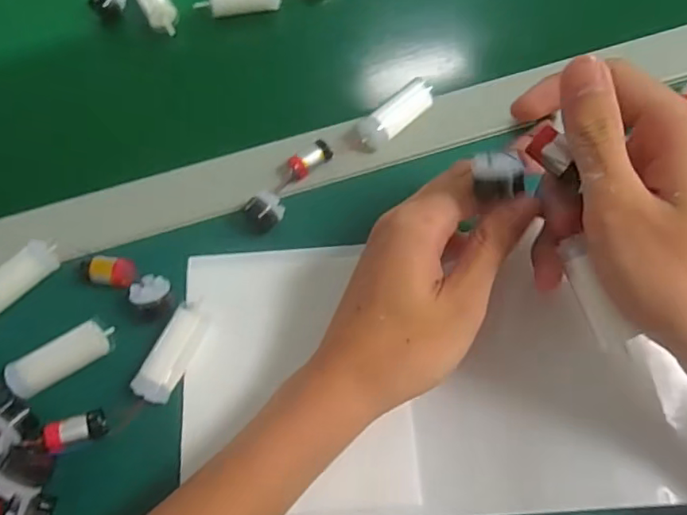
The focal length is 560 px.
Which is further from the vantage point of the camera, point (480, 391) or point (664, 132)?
point (480, 391)

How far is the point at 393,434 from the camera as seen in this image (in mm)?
287

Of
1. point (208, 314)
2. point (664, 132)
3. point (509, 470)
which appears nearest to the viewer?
point (664, 132)

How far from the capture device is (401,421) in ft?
0.946

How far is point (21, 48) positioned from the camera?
83.3 centimetres

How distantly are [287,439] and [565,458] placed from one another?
5.18 inches

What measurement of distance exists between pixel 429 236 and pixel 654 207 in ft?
0.281

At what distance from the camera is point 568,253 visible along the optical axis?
0.793 feet

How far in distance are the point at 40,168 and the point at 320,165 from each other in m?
0.721

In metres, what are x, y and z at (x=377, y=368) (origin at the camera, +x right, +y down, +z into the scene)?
(0.014, 0.047, 0.236)

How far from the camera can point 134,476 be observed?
0.916 feet

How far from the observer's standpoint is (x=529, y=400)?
27.6 centimetres

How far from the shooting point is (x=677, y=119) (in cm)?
21.1

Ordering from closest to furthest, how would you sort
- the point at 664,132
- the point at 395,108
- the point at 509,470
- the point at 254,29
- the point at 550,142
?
the point at 664,132, the point at 550,142, the point at 509,470, the point at 395,108, the point at 254,29

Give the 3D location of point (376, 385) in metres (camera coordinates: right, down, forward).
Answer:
(0.014, 0.055, 0.238)

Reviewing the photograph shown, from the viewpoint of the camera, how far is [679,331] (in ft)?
0.661

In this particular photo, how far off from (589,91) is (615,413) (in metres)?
0.147

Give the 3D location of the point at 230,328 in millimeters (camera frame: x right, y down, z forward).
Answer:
(-62, 39, 306)

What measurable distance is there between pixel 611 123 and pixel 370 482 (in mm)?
197

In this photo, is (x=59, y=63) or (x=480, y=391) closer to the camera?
(x=480, y=391)

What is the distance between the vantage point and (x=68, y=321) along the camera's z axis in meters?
0.307

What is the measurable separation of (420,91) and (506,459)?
22.0cm
